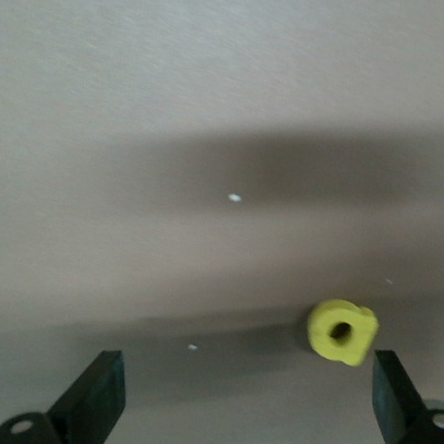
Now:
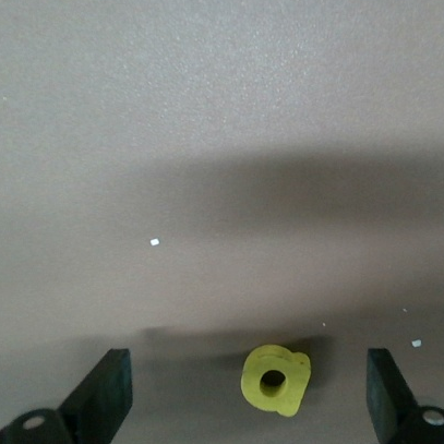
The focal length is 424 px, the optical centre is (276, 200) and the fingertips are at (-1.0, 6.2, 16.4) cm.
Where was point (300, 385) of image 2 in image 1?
[365, 336]
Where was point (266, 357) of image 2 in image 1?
[336, 309]
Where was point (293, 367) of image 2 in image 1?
[360, 319]
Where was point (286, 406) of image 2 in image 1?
[350, 356]
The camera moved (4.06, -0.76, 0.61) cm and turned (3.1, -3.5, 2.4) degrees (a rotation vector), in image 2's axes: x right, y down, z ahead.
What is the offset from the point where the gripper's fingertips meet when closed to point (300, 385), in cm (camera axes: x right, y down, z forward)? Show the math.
In image 1: (365, 336)
Lens distortion: small
With the camera's turn undone = (365, 336) rotated by (-3.1, 3.5, -2.4) degrees = (401, 360)
Parallax in x = 401 − 300 = 101 px
Pixels from centre = 401 − 276 = 125 px
Depth = (focal length × move right − pixels from centre × move ahead) ÷ parallax = (424 × 4.06 − 125 × 0.61) ÷ 101 = (1721.44 − 76.25) ÷ 101 = 1645.19 ÷ 101 = 16.3 cm
Right of the camera = (x − centre x) × depth ÷ focal length = (300 − 276) × 16.3 ÷ 424 = 0.9 cm
Down from the camera = (y − centre y) × depth ÷ focal length = (385 − 200) × 16.3 ÷ 424 = 7.1 cm
Offset = (right, down, depth) − fingertips = (0.9, 7.1, 16.3) − (-1.0, 6.2, 16.4) = (1.9, 0.9, -0.1) cm
Between the fingers? yes
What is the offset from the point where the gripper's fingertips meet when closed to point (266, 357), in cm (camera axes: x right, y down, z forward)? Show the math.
In image 1: (336, 309)
Lens distortion: small
With the camera's turn undone = (336, 309) rotated by (-3.1, 3.5, -2.4) degrees = (369, 332)
Parallax in x = 369 − 266 = 103 px
Pixels from centre = 369 − 276 = 93 px
Depth = (focal length × move right − pixels from centre × move ahead) ÷ parallax = (424 × 4.06 − 93 × 0.61) ÷ 103 = (1721.44 − 56.73) ÷ 103 = 1664.71 ÷ 103 = 16.2 cm
Right of the camera = (x − centre x) × depth ÷ focal length = (266 − 276) × 16.2 ÷ 424 = -0.4 cm
Down from the camera = (y − centre y) × depth ÷ focal length = (357 − 200) × 16.2 ÷ 424 = 6.0 cm
Offset = (right, down, depth) − fingertips = (-0.4, 6.0, 16.2) − (-1.0, 6.2, 16.4) = (0.6, -0.2, -0.2) cm
Between the fingers? yes
